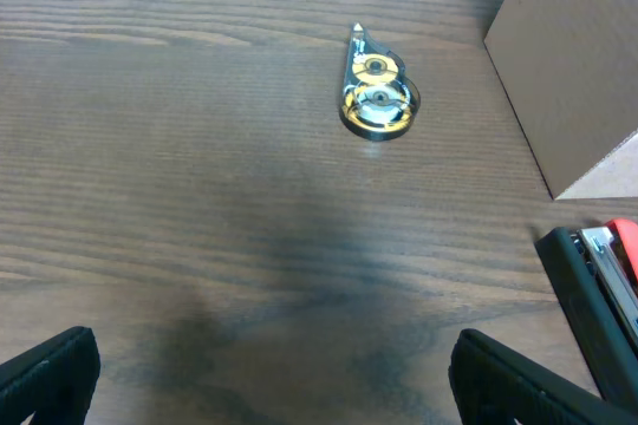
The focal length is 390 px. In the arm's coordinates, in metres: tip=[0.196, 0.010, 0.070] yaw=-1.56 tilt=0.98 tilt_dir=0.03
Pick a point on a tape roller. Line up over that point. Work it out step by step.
Tape roller: pixel (379, 102)
Where the gripper would land: (272, 385)
Gap right in the picture ≈ 0.063 m
Gap up in the picture ≈ 0.154 m
Picture right, in the arm's axes = (cos(yaw), sin(yaw)) = (cos(-1.56), sin(-1.56)) = (0.011, -1.000)
Picture up, in the arm's axes = (-sin(yaw), cos(yaw)) = (1.000, 0.011)
Move = gap right × picture right + gap up × picture up = 0.063 × (0.011, -1.000) + 0.154 × (1.000, 0.011) = (0.155, -0.061) m
Target = tip + move = (0.196, 0.010) + (0.155, -0.061) = (0.351, -0.051) m
Length of the move = √(0.155² + (-0.061)²) = 0.167 m
Lined up already (within 0.02 m)? 0.167 ≥ 0.02, so no
